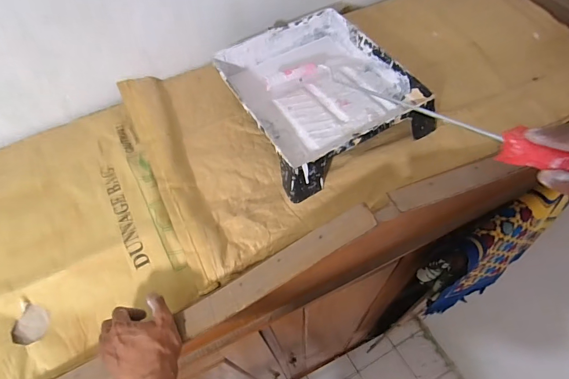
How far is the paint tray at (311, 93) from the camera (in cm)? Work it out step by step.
Edge pixels: (281, 176), (433, 96)
Actual size ≈ 33.9 cm
Apparent size = √((433 − 281)² + (176 − 96)²) = 172 px
Focal length ≈ 350 px
Distance = focal length × actual size ÷ apparent size = 350 × 33.9 ÷ 172 = 69.0 cm
